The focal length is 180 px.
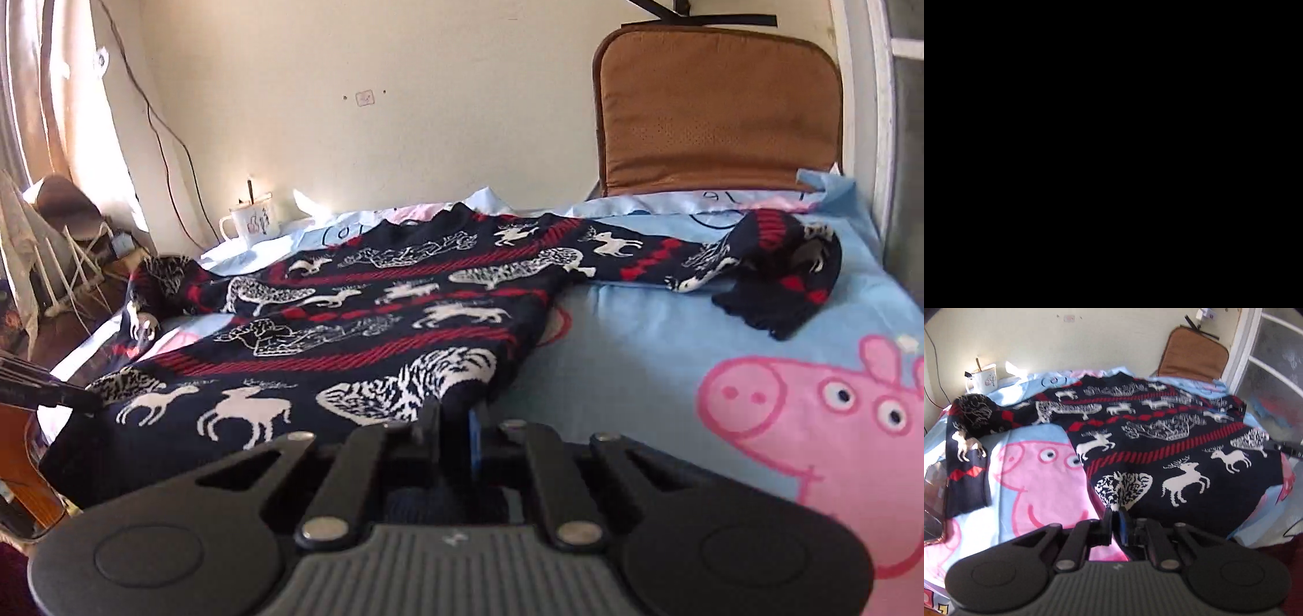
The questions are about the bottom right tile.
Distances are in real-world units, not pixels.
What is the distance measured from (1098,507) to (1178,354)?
26.09 inches

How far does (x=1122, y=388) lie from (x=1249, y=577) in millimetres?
481

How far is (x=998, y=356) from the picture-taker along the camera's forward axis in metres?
0.397

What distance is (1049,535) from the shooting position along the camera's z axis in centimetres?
7.9

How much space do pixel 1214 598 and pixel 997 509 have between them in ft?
0.772

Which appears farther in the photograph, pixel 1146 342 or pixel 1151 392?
pixel 1146 342

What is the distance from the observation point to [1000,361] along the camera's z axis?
414 millimetres

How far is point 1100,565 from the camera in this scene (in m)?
0.058

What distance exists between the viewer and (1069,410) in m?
0.321

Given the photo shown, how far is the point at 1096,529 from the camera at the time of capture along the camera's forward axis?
0.097 metres

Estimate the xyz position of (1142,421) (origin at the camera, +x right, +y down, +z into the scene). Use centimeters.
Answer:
(4.7, -9.1, 32.5)

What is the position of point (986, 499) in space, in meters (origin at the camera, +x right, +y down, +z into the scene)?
(-0.178, 0.042, 0.187)

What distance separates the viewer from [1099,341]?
0.482m

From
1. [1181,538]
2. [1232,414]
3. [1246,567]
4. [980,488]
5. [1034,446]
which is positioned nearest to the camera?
[1246,567]

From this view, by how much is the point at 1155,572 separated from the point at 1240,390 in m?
0.955

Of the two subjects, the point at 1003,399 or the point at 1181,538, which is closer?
the point at 1181,538

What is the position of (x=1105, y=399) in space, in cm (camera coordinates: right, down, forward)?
(-2.9, -16.1, 38.7)

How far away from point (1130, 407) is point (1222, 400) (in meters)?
0.353

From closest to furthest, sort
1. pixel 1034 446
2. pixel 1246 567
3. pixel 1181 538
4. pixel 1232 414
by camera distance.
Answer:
1. pixel 1246 567
2. pixel 1181 538
3. pixel 1034 446
4. pixel 1232 414

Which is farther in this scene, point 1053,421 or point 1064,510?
point 1053,421

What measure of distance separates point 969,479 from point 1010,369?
0.466m

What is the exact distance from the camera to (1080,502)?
211 millimetres

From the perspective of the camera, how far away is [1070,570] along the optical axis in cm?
5.5
